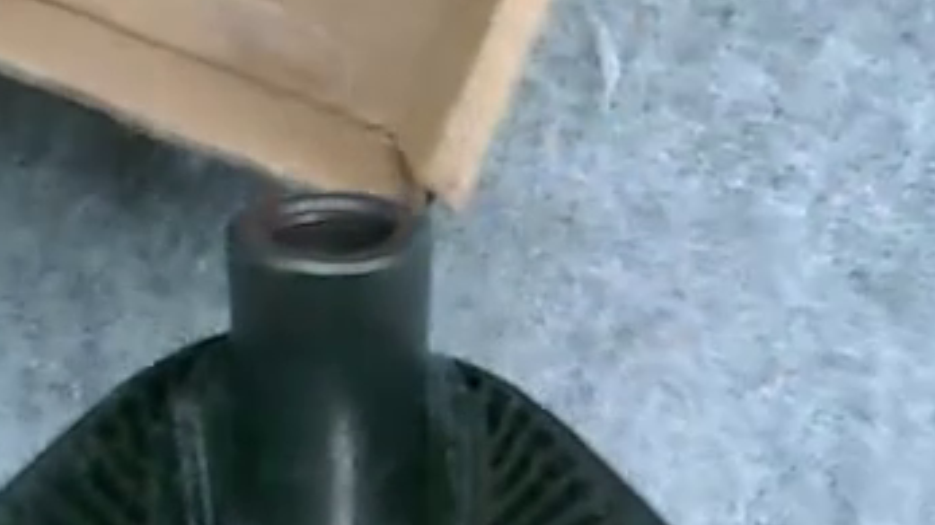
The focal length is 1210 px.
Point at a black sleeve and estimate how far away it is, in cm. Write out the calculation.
Location: (321, 367)
Edges: (233, 399), (429, 399)
Span in the image = 429 - 233 = 196 px
Physical span ≈ 1.8 cm
Distance = focal length · physical span / span in the image = 1210 · 1.8 / 196 = 11.1 cm
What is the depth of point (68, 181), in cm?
16.5
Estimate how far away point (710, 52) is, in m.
0.16
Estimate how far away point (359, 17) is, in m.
0.16
